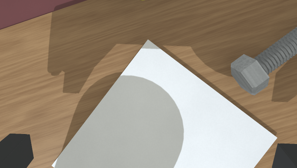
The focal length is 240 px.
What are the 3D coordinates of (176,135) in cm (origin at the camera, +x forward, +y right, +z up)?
(14.0, 1.6, -3.0)

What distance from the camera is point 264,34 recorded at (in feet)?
0.47

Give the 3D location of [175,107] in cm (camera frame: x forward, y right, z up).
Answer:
(14.1, 1.5, -1.4)

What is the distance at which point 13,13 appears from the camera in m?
0.15

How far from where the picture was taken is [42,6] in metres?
0.15

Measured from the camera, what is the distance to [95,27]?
5.74 inches

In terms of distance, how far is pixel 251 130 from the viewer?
0.14 meters

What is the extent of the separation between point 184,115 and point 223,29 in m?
0.06

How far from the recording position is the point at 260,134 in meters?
0.14

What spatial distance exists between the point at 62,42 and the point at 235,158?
0.12m

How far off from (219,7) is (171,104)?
0.06 m

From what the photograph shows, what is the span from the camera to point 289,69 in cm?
14.2

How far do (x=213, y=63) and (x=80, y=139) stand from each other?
0.09m

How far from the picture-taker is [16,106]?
5.78 inches

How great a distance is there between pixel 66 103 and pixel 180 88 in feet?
0.22

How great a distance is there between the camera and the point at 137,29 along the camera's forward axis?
145mm

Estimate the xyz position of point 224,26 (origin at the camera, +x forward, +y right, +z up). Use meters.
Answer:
(0.143, 0.044, 0.033)

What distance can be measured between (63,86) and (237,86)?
102 millimetres
